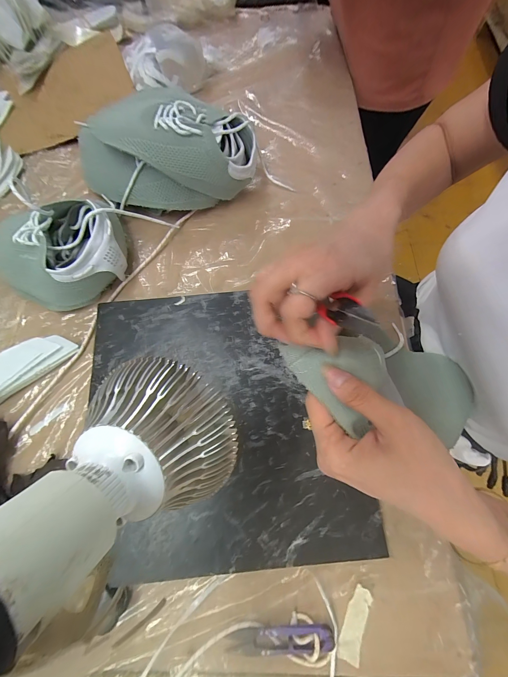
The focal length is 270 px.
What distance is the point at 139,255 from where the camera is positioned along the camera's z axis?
1.352 feet

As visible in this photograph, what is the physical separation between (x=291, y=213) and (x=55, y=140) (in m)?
0.47

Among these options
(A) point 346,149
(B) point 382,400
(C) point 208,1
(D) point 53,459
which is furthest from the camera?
(C) point 208,1

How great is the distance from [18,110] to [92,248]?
48.1 centimetres

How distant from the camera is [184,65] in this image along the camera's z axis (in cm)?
52.1

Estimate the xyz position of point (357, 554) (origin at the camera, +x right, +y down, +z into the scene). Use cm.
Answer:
(10.1, 21.2, 26.5)

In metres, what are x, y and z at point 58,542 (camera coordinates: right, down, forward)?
(-0.059, 0.062, 0.082)

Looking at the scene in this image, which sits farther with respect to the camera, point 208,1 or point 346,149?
point 208,1

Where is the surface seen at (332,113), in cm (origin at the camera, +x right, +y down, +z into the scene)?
(14.9, -42.9, 51.4)

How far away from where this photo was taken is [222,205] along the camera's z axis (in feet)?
1.44

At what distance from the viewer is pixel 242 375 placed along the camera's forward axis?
1.066ft

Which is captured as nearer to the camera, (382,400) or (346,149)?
(382,400)

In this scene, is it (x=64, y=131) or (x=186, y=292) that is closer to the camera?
(x=186, y=292)

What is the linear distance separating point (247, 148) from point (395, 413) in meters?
0.45

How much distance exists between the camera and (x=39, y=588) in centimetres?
7.3

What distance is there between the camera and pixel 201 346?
339mm

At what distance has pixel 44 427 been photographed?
0.33m

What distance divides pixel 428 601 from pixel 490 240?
0.34 metres

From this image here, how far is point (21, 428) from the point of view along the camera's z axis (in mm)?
320

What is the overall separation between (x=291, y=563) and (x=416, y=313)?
1.080 ft

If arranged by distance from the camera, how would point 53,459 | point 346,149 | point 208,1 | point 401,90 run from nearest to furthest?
point 53,459 → point 346,149 → point 401,90 → point 208,1

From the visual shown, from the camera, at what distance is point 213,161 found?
0.37 m

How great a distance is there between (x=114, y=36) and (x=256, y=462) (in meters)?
0.95
